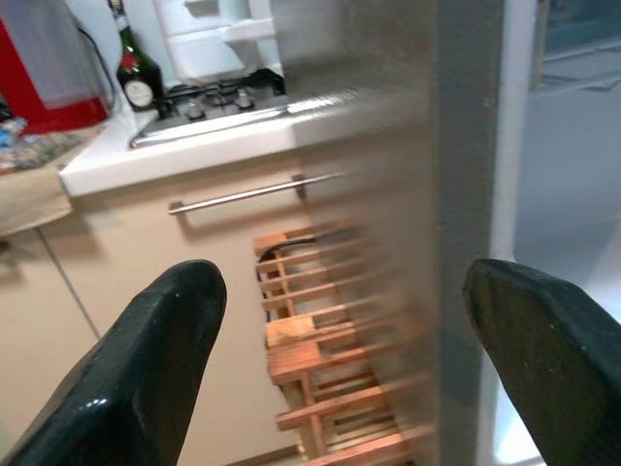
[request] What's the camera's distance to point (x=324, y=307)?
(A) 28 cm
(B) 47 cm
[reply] (B) 47 cm
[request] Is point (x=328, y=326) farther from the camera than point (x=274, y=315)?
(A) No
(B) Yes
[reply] (A) No
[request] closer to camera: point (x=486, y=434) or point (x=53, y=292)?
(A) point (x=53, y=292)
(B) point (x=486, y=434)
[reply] (B) point (x=486, y=434)
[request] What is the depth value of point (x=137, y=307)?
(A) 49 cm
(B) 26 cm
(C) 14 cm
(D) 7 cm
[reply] (D) 7 cm
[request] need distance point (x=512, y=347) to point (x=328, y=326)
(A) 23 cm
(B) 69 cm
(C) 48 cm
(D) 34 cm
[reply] (D) 34 cm
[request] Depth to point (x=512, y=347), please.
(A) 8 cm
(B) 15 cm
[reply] (A) 8 cm
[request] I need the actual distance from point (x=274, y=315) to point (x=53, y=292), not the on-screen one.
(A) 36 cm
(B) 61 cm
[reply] (A) 36 cm
